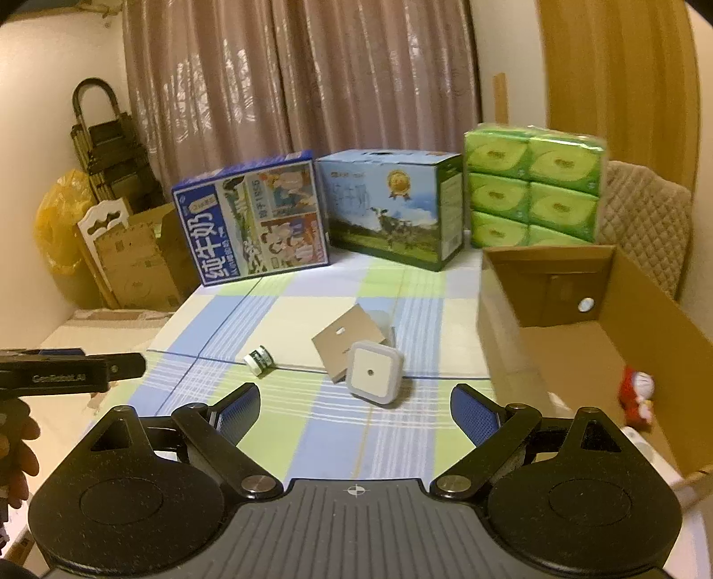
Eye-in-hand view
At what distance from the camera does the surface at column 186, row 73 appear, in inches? That's 49.0 in.
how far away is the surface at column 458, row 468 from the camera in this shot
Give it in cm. Approximately 6.2 cm.
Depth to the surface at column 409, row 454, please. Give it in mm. Approximately 313 mm.
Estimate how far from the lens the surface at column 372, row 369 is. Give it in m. I'd say 0.368 m.
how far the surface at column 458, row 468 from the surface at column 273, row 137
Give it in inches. approx 66.5 in
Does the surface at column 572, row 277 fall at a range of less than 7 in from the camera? No.
